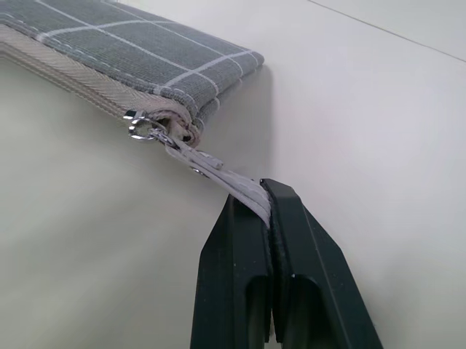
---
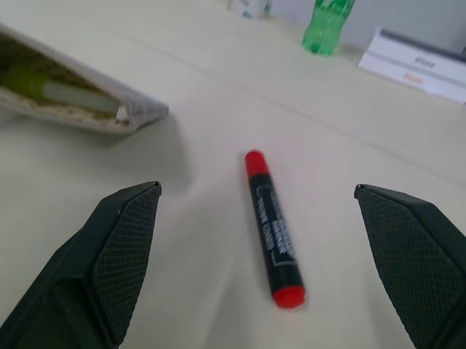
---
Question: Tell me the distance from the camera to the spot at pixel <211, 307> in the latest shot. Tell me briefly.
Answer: Around 5.7 inches.

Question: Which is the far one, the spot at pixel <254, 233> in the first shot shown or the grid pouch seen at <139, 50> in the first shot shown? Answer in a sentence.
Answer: The grid pouch seen at <139, 50> in the first shot shown lies farther out.

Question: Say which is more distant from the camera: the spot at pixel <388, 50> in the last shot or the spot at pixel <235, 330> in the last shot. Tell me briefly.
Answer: That's the spot at pixel <388, 50> in the last shot.

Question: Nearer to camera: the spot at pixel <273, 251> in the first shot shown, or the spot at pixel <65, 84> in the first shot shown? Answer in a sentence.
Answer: The spot at pixel <273, 251> in the first shot shown is nearer the lens.

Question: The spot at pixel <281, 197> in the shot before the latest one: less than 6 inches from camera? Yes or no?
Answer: yes

